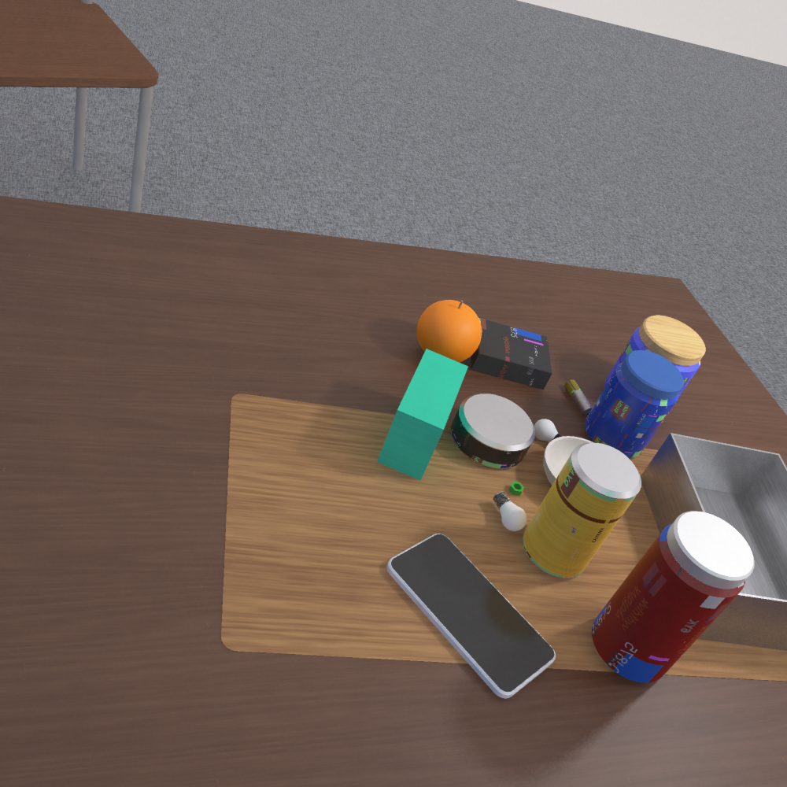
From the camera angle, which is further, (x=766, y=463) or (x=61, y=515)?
(x=766, y=463)

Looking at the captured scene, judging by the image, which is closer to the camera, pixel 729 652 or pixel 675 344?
pixel 729 652

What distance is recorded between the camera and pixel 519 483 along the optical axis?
0.87 metres

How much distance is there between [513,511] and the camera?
0.81 metres

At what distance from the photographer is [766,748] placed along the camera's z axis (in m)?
0.72

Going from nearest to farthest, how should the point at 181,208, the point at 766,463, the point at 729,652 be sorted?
the point at 729,652, the point at 766,463, the point at 181,208

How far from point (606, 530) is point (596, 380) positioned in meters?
0.34

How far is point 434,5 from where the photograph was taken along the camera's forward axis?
4.58m

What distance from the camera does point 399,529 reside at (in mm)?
787

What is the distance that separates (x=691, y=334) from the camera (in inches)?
39.44

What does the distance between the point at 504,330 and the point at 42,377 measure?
0.53m

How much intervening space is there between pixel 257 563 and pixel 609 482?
306mm

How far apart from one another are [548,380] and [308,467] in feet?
1.18

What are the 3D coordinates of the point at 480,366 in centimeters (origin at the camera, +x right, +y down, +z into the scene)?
(10.2, -3.2, 100.0)

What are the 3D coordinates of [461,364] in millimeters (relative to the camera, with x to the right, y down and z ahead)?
(70, -30, 882)

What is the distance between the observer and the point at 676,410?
41.95 inches

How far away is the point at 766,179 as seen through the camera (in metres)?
4.01
